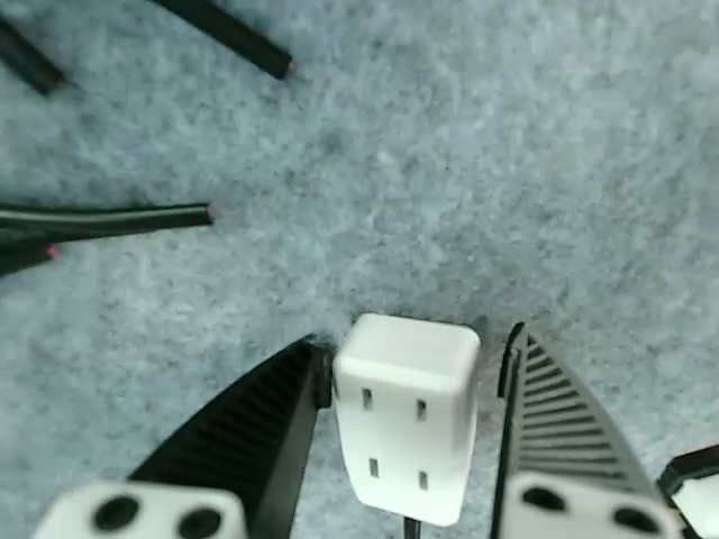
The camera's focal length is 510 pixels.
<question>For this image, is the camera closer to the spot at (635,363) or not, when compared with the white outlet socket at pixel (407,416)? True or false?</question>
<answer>false</answer>
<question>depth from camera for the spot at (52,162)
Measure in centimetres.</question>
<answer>9.7</answer>
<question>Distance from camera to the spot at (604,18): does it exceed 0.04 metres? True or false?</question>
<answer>true</answer>
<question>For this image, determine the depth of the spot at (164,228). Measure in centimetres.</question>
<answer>10.0</answer>
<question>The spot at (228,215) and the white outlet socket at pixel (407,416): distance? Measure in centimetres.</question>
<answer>5.9</answer>
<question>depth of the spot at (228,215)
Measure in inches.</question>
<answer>4.2</answer>
